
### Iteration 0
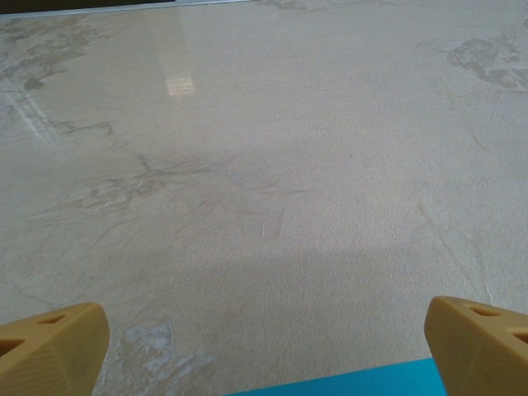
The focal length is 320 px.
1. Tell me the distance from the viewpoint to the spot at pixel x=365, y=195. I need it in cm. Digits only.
19
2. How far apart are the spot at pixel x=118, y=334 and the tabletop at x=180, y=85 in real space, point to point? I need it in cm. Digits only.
20
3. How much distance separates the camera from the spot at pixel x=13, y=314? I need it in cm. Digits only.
16
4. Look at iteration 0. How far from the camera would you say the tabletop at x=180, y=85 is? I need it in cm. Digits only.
27

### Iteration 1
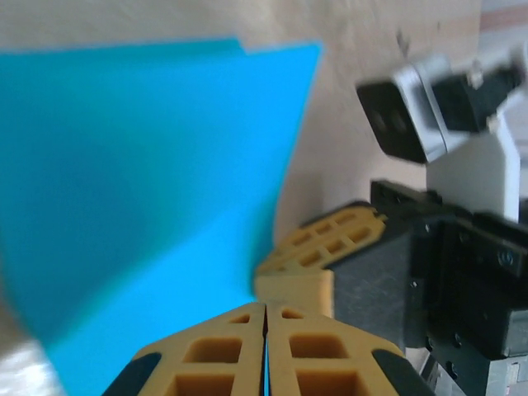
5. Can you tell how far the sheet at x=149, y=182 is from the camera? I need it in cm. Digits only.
10
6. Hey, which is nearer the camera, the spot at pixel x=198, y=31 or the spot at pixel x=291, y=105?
spot at pixel x=198, y=31
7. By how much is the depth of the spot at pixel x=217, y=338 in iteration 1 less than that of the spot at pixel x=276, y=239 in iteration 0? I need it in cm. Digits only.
11
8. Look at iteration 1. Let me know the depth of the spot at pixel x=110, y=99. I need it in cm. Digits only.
9
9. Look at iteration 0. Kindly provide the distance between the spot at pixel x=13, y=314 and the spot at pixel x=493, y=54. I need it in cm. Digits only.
39
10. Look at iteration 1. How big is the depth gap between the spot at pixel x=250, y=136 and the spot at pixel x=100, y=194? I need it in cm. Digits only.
4
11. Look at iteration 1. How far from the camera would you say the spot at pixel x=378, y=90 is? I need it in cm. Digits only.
14
